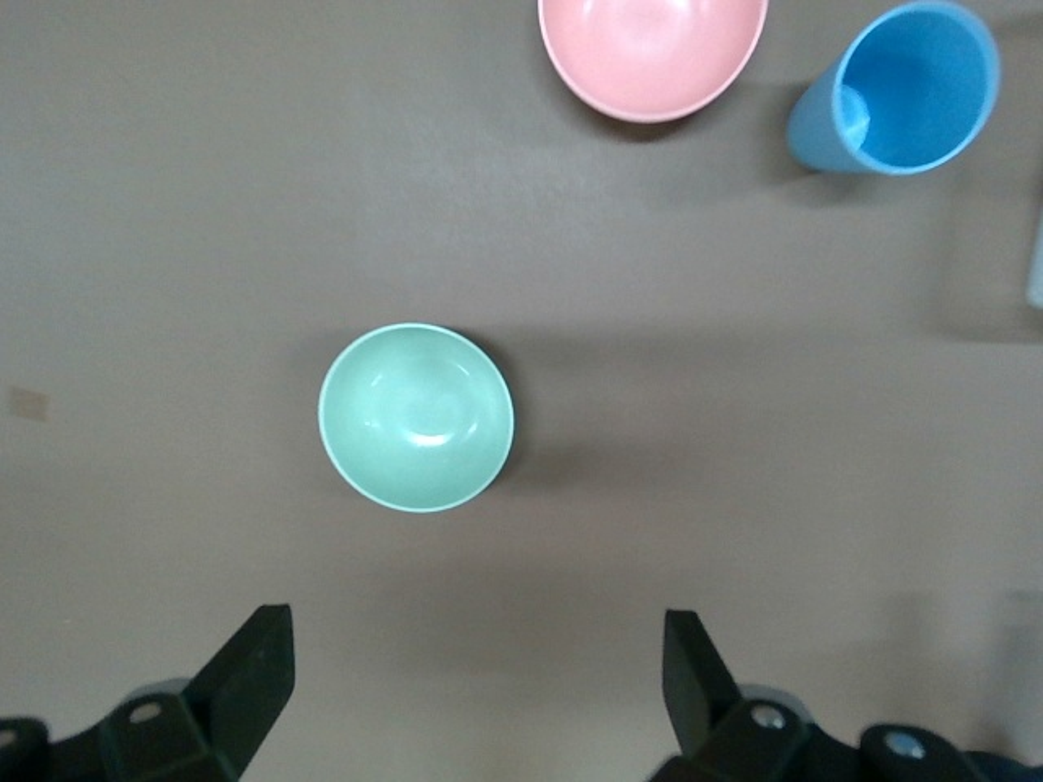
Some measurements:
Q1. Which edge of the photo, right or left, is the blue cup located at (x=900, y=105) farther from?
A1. left

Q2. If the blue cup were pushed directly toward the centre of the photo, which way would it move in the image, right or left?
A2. left

